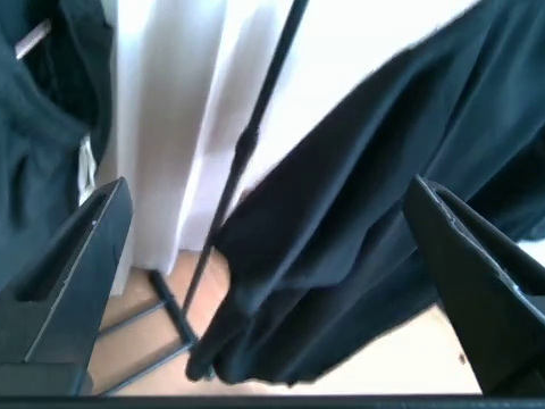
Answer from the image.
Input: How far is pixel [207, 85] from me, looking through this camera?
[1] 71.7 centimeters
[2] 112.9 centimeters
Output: 1
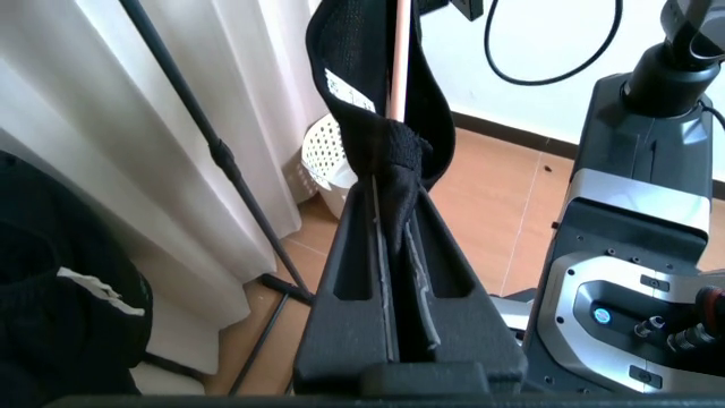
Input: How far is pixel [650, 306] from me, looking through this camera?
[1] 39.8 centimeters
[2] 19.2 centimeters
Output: 1
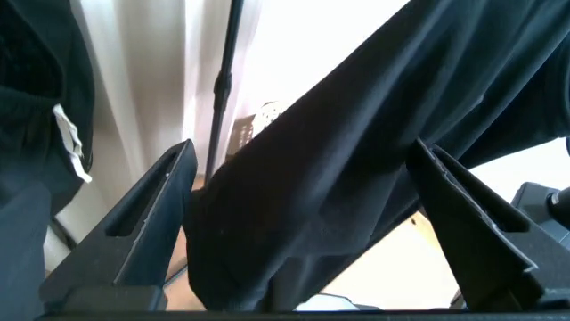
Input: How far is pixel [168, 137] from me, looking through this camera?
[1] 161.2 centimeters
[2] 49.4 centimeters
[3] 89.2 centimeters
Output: 3
